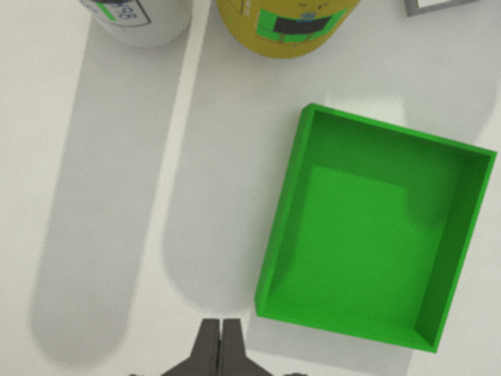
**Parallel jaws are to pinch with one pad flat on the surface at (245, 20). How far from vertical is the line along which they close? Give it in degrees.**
90

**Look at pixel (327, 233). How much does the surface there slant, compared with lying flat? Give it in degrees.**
0

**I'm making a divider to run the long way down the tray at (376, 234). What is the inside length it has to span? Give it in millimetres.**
112

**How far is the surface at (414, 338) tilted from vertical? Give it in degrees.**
0

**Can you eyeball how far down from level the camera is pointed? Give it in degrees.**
84

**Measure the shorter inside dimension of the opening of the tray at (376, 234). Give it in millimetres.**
100

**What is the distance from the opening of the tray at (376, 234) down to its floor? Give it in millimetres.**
20

